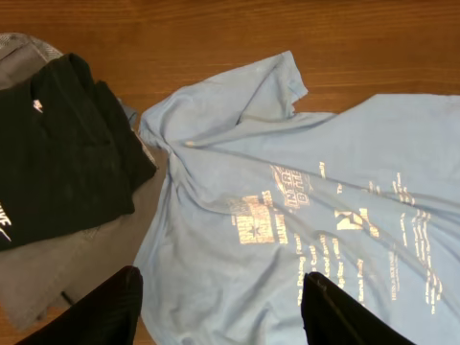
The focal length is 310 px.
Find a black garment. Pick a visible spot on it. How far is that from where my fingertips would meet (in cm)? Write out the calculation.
Where the fingertips would meet: at (221, 283), depth ≈ 9.5 cm
Black garment: at (43, 171), depth ≈ 30.1 cm
Forward = object depth - fingertip depth = 30.1 - 9.5 = 20.6 cm
Right of the fingertips ≈ -17.5 cm
Down from the fingertips ≈ -3.6 cm
Straight-line distance = √(forward² + right² + down²) = √(20.6² + (-17.5)² + (-3.6)²) = 27.3 cm
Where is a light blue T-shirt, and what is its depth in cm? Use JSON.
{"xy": [371, 195], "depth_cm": 47.8}
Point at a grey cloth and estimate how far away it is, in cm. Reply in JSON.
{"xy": [22, 276], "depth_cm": 31.6}
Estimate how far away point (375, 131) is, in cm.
49.8
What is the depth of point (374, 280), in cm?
45.8
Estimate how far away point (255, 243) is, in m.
0.449
